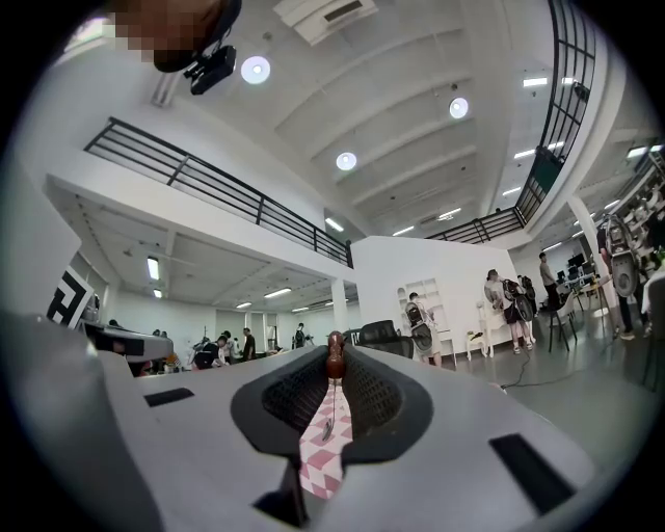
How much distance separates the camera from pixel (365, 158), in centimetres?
Around 476.6 centimetres.
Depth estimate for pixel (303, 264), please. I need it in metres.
Its depth is about 3.040 metres.
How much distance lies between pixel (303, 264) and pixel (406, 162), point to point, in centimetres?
Estimated: 535.2 centimetres.
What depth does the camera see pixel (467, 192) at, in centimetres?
It's roughly 597.3 centimetres from the lens.
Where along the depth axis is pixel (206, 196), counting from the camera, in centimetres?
Estimated at 193.0 centimetres.
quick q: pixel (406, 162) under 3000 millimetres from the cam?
no
